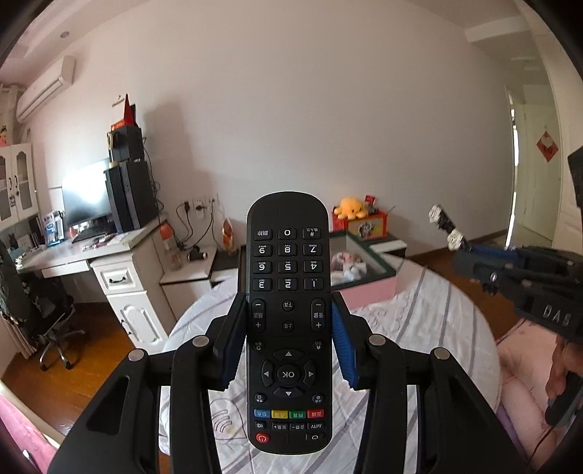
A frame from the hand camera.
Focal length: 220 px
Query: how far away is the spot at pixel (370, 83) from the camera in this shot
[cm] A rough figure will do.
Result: 125 cm
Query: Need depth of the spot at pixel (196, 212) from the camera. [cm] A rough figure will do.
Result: 136 cm
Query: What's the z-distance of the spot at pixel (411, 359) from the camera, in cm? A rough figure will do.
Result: 7 cm
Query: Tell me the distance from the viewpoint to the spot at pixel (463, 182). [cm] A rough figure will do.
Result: 162 cm
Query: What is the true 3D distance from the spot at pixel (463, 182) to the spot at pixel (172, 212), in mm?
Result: 2505 mm
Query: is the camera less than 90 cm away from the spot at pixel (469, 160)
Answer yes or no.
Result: No
